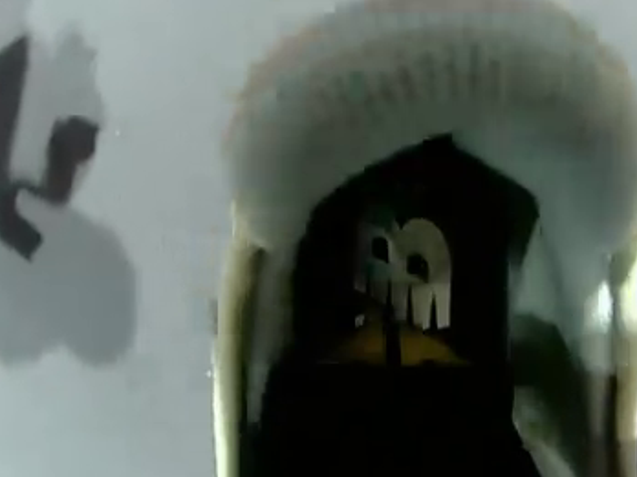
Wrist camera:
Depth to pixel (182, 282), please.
15.8 cm
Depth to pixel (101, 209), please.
16.9 cm
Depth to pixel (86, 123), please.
17.5 cm
